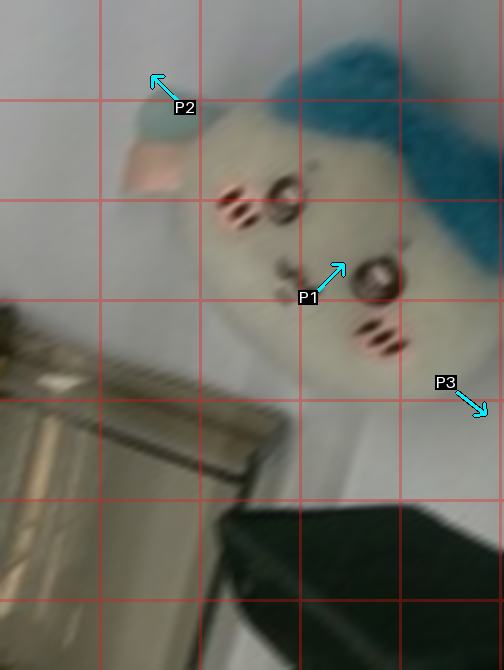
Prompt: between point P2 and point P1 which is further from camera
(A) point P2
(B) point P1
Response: A

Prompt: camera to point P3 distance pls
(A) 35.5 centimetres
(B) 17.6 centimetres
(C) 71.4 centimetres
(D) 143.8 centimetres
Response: B

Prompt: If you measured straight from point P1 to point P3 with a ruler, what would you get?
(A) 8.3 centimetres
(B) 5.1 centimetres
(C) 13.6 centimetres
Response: B

